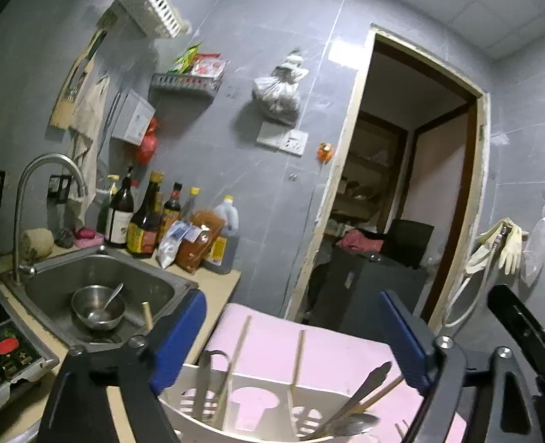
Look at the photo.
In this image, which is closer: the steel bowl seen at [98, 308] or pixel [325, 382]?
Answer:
pixel [325, 382]
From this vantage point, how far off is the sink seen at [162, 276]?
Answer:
The sink seen at [162, 276] sits about 0.606 meters away.
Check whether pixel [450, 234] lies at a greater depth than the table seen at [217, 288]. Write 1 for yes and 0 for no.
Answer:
1
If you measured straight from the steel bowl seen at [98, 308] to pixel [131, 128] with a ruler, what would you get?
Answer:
They're about 0.554 meters apart.
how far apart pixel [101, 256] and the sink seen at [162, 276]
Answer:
The distance is about 0.212 meters.
